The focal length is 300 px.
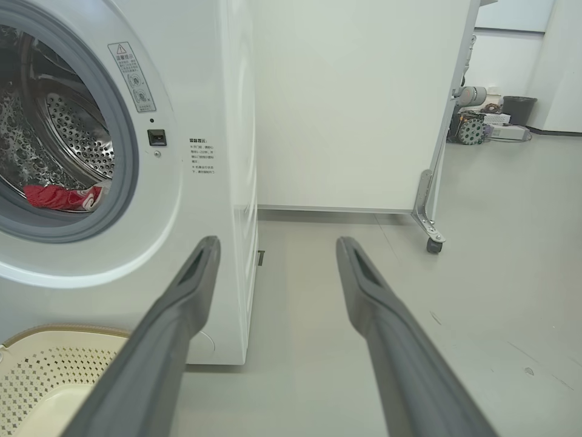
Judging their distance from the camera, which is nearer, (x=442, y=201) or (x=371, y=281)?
(x=371, y=281)

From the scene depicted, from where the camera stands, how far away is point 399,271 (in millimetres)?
893

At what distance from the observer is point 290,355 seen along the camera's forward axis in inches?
23.86

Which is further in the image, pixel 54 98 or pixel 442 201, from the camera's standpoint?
pixel 442 201

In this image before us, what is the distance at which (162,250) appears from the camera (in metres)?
0.414

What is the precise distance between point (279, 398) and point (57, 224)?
18.88 inches

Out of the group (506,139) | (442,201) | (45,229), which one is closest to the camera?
(45,229)

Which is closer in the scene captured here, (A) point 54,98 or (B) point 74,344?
(B) point 74,344

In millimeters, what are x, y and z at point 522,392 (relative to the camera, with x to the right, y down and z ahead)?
(437, 327, 553)

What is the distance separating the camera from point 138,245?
1.397ft

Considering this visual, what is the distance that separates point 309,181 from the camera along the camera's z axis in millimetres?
1046

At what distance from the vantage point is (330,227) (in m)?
1.138

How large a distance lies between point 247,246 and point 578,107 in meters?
3.786

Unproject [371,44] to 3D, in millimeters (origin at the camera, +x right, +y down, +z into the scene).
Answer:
(223, -487, 883)

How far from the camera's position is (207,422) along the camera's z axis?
471 millimetres

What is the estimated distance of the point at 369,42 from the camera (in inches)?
34.71

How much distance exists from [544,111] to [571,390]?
3.458 meters

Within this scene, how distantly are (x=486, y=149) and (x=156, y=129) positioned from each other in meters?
2.632

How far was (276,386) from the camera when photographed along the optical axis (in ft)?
1.772

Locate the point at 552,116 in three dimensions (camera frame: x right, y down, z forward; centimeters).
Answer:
(250.1, -97.1, 303.7)

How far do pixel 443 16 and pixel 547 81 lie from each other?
3098mm

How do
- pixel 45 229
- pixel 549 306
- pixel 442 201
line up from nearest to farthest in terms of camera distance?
pixel 45 229 < pixel 549 306 < pixel 442 201

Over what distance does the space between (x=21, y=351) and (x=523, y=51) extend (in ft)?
14.225
